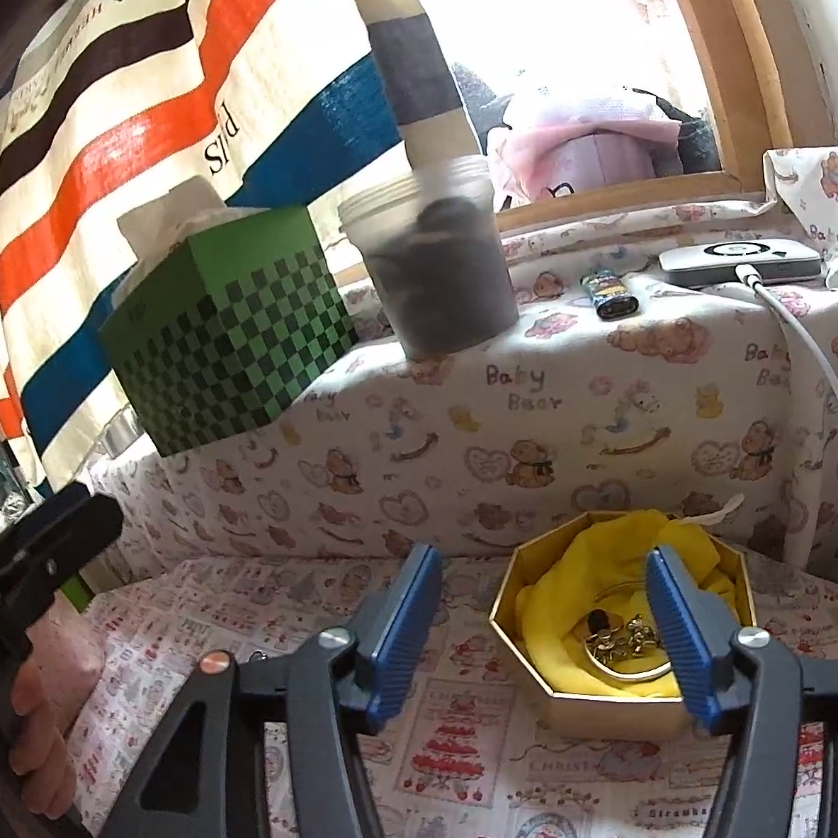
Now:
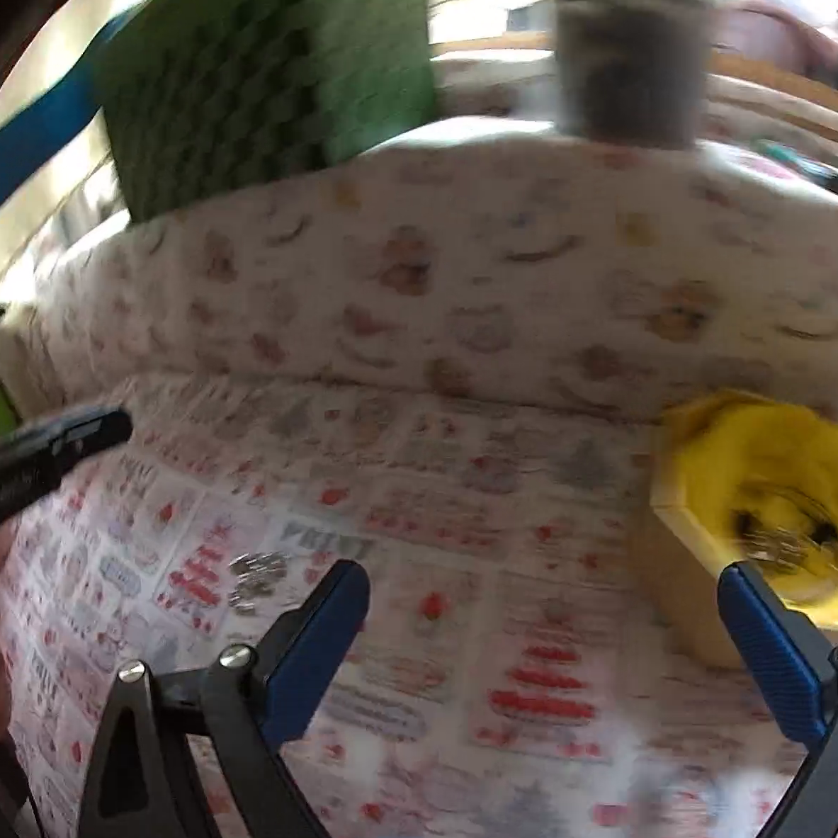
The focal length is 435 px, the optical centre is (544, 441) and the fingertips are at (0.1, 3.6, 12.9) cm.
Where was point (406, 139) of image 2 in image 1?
[317, 385]
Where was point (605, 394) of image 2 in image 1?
[509, 538]
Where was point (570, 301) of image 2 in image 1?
[451, 478]
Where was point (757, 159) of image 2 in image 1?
[558, 314]
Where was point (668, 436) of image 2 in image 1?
[513, 567]
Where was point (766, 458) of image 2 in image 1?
[629, 561]
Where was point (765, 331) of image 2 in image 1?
[598, 458]
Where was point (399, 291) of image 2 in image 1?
[345, 492]
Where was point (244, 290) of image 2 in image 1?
[252, 498]
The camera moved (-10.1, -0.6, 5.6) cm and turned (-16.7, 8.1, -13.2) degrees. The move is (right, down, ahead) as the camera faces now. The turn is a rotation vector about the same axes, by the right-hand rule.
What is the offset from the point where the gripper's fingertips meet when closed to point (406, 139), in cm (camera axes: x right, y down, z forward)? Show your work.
Match in image 1: (317, 385)
Lens distortion: large, but it has little effect on this depth
With the camera's turn undone = (317, 385) rotated by (16.7, -8.1, 13.2) degrees = (240, 163)
Parallax in x = 240 - 406 = -166 px
Pixels from centre = 240 - 544 = -304 px
Depth = (focal length × move right - pixels from centre × move ahead) / parallax = (435 × (-10.1) - (-304) × 5.6) / (-166) = (-4393.5 - (-1702.4)) / (-166) = -2691.1 / (-166) = 16.2 cm
Right of the camera ≈ -6.5 cm
Down from the camera ≈ -14.3 cm
Offset = (right, down, depth) - fingertips = (-6.5, -14.3, 16.2) - (0.1, 3.6, 12.9) = (-6.6, -17.9, 3.3) cm
If I closed now, would that point be between the fingertips? no
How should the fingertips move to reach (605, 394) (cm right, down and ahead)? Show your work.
Match in image 1: (509, 538)
Lens distortion: small
With the camera's turn undone = (509, 538) rotated by (16.7, -8.1, 13.2) degrees = (440, 394)
Parallax in x = 440 - 605 = -165 px
Pixels from centre = 440 - 544 = -104 px
Depth = (focal length × move right - pixels from centre × move ahead) / parallax = (435 × (-10.1) - (-104) × 5.6) / (-165) = (-4393.5 - (-582.4)) / (-165) = -3811.1 / (-165) = 23.1 cm
Right of the camera = (x - centre x) × depth / focal length = (605 - 544) × 23.1 / 435 = 3.2 cm
Down from the camera = (y - centre y) × depth / focal length = (394 - 441) × 23.1 / 435 = -2.5 cm
Offset = (right, down, depth) - fingertips = (3.2, -2.5, 23.1) - (0.1, 3.6, 12.9) = (3.1, -6.1, 10.2) cm
If I closed now, would that point be between the fingertips? no
